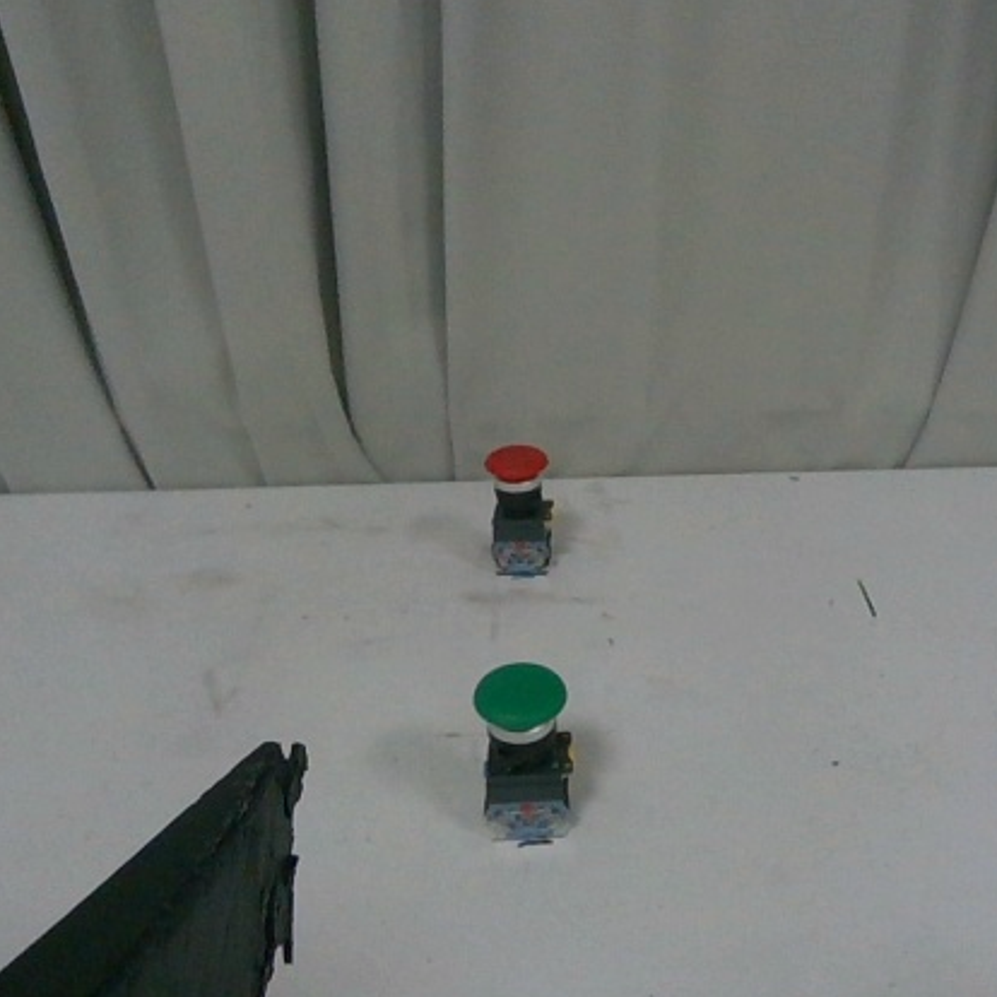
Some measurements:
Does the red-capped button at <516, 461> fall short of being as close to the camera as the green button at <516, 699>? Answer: Yes
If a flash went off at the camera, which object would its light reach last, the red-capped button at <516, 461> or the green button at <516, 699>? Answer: The red-capped button
